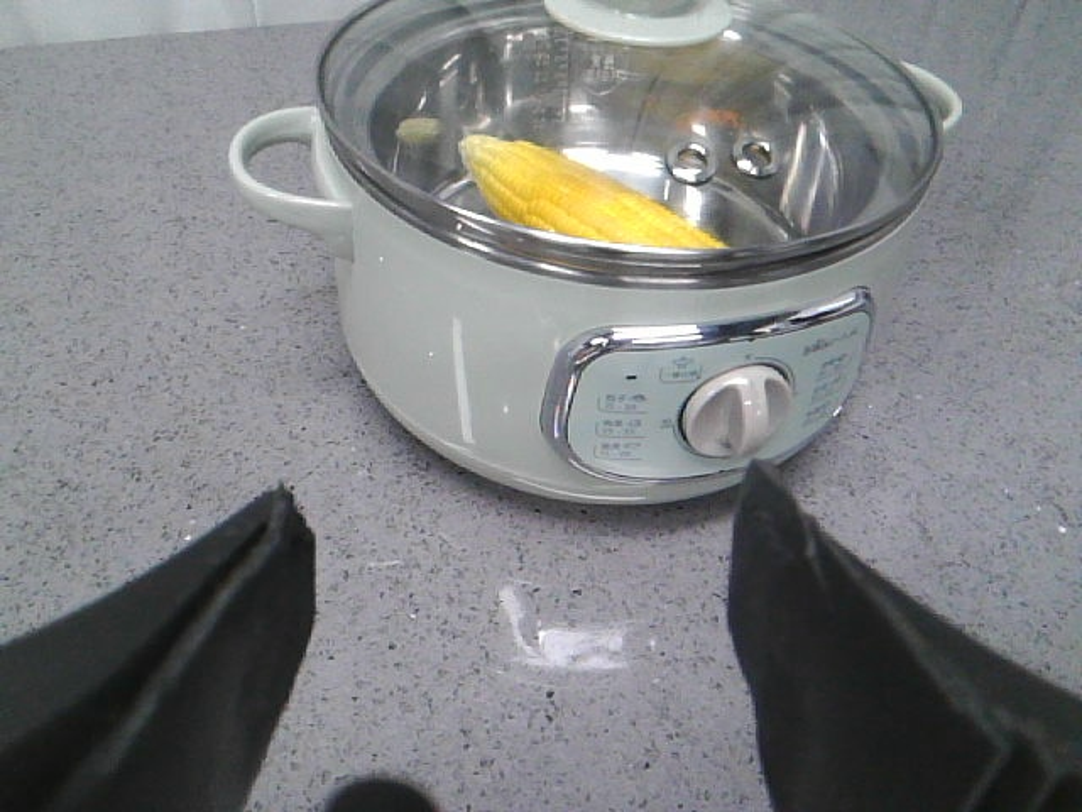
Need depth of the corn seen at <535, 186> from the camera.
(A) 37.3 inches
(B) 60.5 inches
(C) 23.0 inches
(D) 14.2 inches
(D) 14.2 inches
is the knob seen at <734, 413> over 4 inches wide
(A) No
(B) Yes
(A) No
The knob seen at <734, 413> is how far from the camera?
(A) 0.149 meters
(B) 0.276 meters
(B) 0.276 meters
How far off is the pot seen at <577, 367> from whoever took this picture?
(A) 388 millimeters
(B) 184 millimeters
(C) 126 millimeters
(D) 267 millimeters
(D) 267 millimeters
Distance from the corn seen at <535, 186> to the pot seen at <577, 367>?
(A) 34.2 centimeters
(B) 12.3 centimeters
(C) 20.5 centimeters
(B) 12.3 centimeters
